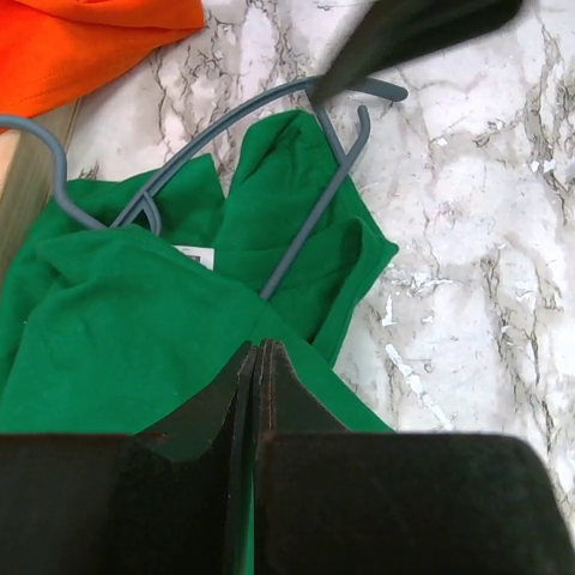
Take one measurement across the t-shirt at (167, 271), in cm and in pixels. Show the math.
True span ~ 21.0 cm
Edge pixels: (8, 273), (383, 270)
Span in pixels = sqrt((383 - 8)**2 + (273 - 270)**2) = 375 px
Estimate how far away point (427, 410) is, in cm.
28.5
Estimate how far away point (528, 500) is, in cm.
3.1
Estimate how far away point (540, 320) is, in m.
0.303
